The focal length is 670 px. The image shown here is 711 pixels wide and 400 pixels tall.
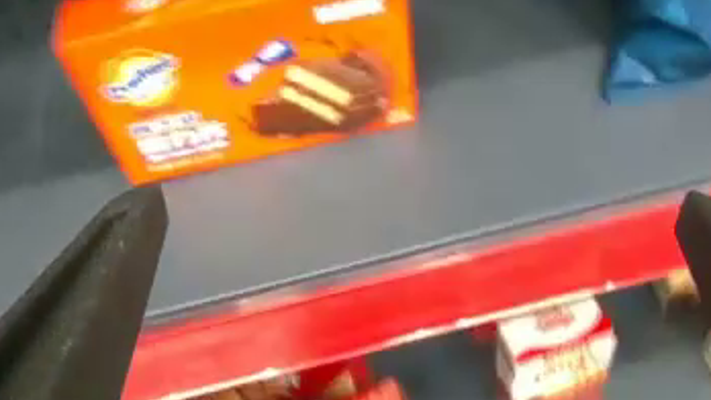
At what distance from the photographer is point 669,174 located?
365 millimetres

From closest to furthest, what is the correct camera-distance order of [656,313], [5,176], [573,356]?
1. [5,176]
2. [573,356]
3. [656,313]

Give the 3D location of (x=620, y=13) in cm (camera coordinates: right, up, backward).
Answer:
(17.2, 12.1, -43.1)

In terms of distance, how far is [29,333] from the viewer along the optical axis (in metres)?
0.087

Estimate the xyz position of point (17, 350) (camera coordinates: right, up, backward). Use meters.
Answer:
(-0.042, -0.019, -0.084)

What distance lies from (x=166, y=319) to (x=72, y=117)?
0.659 feet

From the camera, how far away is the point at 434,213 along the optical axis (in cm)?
37.8

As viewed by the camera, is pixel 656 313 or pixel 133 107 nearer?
pixel 133 107

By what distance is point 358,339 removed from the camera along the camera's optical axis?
0.364 m

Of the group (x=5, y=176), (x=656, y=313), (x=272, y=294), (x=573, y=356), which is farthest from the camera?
(x=656, y=313)

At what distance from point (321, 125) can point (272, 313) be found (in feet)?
0.437

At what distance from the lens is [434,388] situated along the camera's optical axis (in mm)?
752

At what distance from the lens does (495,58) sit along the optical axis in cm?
46.5

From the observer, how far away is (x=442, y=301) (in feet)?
1.186

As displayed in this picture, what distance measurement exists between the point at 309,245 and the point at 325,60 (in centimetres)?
11.0

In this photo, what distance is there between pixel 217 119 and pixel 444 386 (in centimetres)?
46.8

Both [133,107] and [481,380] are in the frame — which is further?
[481,380]

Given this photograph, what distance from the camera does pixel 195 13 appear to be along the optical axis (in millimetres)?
361

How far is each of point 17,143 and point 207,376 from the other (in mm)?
229

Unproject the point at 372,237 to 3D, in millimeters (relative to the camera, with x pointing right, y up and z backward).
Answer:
(11, -21, -373)

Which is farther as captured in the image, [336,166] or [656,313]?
[656,313]

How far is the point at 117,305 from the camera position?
3.95 inches

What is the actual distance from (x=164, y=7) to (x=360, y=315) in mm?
194
